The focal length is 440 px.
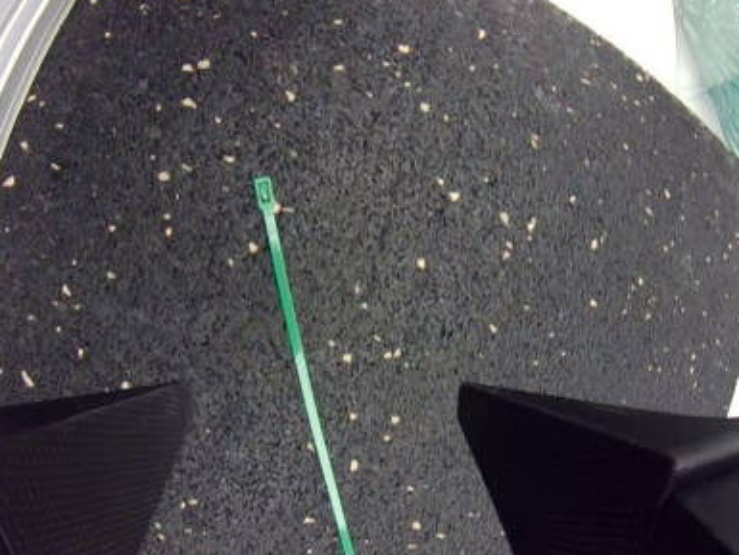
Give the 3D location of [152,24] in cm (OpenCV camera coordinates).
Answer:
(-11.3, -13.7, 18.3)

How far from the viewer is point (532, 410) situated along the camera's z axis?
0.232ft

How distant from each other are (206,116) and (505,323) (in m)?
0.19

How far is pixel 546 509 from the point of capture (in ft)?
0.21

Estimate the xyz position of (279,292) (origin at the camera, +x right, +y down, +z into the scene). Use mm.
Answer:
(-43, 7, 203)

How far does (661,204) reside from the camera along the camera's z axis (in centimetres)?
26.1

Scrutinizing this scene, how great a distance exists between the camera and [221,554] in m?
0.20

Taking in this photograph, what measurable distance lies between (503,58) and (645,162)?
5.06 inches

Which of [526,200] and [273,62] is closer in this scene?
[273,62]

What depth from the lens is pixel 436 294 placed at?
0.726ft

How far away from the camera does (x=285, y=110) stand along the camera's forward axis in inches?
7.94

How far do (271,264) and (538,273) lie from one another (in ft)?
0.48

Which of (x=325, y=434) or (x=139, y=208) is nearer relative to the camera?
(x=139, y=208)

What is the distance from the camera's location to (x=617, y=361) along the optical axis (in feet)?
0.83

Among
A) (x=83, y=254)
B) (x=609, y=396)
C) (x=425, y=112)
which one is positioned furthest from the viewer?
(x=609, y=396)

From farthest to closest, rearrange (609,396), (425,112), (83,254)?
(609,396) → (425,112) → (83,254)

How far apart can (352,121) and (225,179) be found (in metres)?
0.07

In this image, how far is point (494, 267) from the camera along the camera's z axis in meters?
0.23

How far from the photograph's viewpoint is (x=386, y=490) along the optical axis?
21.8 cm

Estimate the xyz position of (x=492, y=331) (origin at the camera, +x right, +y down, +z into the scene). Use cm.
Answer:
(6.7, 2.9, 23.0)

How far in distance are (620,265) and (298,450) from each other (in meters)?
0.23

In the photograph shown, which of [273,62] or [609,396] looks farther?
[609,396]

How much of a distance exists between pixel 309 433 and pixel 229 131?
15.5 centimetres
